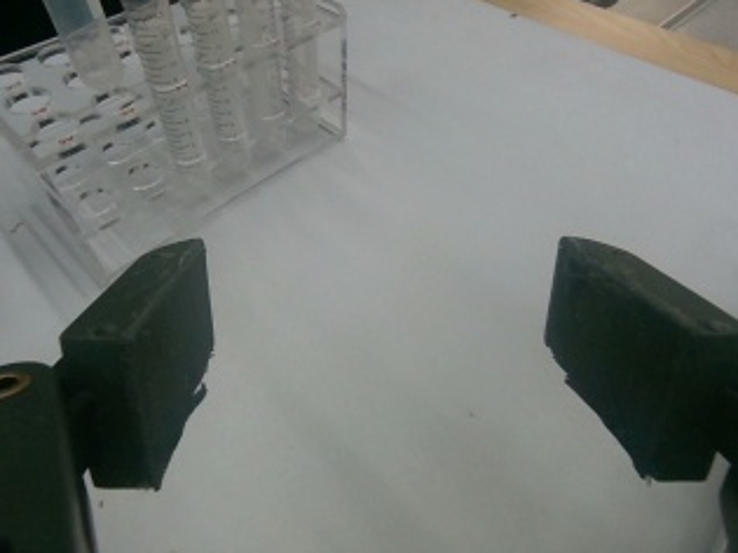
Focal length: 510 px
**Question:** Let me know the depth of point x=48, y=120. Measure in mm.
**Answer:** approx. 186 mm

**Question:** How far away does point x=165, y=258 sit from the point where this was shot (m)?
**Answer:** approx. 0.091 m

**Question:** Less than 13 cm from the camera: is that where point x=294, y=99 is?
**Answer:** no

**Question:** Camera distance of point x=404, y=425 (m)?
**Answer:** approx. 0.188 m

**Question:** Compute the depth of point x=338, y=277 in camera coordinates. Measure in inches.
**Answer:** approx. 9.1 in

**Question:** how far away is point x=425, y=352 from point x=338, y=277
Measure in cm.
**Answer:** approx. 5.2 cm

